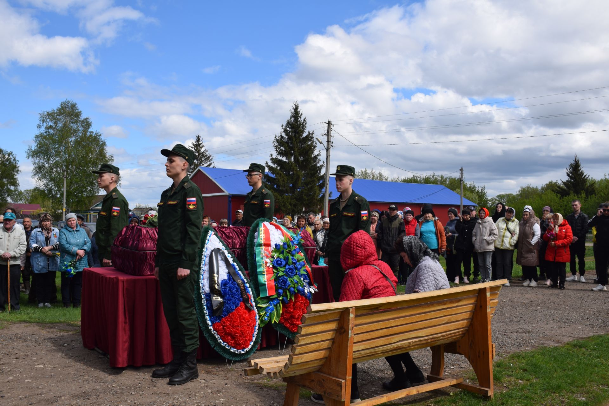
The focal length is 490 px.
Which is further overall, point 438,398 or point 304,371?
point 438,398

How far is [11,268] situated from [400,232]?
7.70 metres

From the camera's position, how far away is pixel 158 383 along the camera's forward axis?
4656mm

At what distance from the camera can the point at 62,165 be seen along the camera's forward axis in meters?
50.0

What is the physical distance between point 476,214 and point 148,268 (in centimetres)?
982

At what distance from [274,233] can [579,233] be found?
938 centimetres

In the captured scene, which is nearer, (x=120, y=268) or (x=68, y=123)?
(x=120, y=268)

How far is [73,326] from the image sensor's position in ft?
23.3

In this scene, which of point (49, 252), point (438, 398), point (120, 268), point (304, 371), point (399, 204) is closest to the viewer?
point (304, 371)

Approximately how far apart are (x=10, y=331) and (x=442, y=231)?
8.73 meters

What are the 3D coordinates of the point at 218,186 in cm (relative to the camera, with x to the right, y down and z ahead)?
(-683, -135, 3894)

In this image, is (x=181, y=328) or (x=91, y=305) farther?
(x=91, y=305)

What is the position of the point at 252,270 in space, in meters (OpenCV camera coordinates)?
(-0.61, 0.80, 5.79)

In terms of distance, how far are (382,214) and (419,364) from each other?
657 cm

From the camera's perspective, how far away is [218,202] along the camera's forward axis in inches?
1543

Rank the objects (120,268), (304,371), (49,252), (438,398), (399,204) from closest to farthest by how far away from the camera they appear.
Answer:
(304,371) → (438,398) → (120,268) → (49,252) → (399,204)

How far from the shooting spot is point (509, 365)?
17.4 feet

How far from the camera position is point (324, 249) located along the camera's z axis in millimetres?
9320

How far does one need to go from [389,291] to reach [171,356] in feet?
8.51

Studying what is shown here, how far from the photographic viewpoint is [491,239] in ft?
37.3

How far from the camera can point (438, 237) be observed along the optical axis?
1143cm

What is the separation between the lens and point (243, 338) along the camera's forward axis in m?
5.43

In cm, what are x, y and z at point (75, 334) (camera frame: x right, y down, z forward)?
(-306, 177, 656)
